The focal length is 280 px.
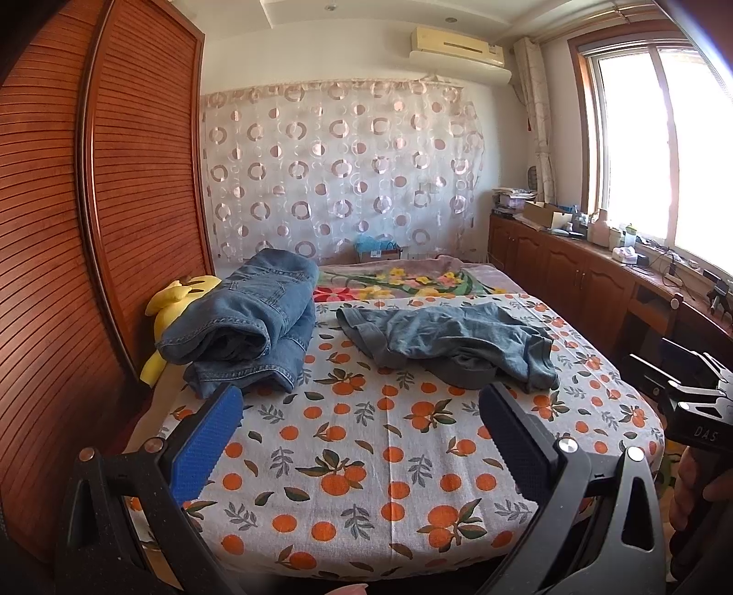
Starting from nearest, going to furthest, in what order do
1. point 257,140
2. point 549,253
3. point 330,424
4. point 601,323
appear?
point 330,424 → point 601,323 → point 549,253 → point 257,140

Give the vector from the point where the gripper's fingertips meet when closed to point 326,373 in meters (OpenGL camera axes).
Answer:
(-0.044, -0.052, -0.231)

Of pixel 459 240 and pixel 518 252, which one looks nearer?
pixel 518 252

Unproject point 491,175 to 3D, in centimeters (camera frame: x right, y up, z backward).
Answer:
(109.9, 110.1, -201.5)

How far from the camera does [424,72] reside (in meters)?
1.632

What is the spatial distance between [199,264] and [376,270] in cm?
87.5

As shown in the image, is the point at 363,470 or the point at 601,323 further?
the point at 601,323

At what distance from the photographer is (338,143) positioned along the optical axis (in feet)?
6.022

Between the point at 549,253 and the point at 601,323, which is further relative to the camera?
the point at 549,253

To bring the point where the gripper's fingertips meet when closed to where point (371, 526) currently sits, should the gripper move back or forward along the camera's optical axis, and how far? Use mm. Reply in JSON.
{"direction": "forward", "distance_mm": 44}

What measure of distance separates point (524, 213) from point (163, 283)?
2.216 meters

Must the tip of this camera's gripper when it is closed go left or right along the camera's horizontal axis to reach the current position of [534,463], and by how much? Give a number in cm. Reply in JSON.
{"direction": "right", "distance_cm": 5.1}

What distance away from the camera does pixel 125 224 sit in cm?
59.7

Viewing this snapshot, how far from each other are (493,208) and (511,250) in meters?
0.440

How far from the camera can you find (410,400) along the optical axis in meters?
0.311

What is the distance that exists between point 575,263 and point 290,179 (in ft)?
6.564

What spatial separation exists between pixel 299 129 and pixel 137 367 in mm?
1871

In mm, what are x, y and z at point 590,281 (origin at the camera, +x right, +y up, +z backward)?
(1271, 140, -1180)

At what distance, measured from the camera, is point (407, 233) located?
7.143 feet

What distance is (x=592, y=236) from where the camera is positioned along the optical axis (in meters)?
1.340

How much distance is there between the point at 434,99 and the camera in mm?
1729

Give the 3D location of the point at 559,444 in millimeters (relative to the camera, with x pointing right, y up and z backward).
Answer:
(59, -41, -61)

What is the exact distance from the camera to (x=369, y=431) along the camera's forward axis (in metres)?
0.271

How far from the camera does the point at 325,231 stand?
2112 mm

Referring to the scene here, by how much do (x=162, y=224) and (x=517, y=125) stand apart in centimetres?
267.0

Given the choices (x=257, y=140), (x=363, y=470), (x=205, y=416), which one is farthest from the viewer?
(x=257, y=140)

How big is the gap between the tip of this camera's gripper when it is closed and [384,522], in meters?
0.147
